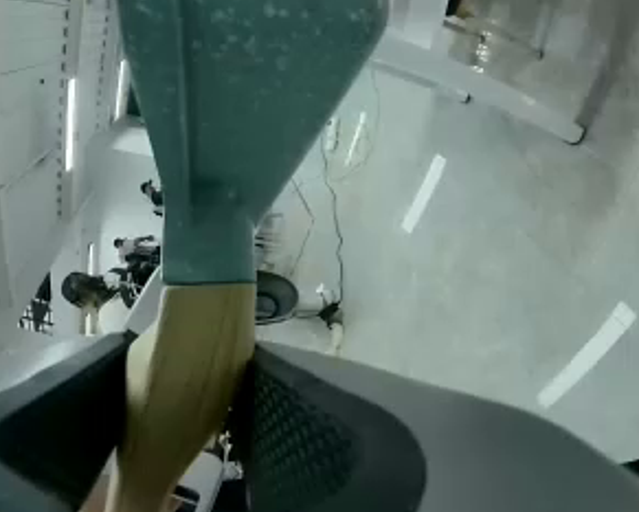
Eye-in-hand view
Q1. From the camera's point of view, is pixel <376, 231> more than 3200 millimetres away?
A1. no

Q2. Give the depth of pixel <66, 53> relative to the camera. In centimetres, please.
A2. roughly 295.1 centimetres

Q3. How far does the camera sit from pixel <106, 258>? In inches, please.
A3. roughly 229.9 inches

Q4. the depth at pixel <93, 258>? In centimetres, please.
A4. roughly 573.0 centimetres

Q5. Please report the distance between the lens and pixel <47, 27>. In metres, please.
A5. roughly 2.259 metres

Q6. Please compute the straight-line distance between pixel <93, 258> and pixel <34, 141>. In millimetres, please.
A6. roughly 3514 millimetres

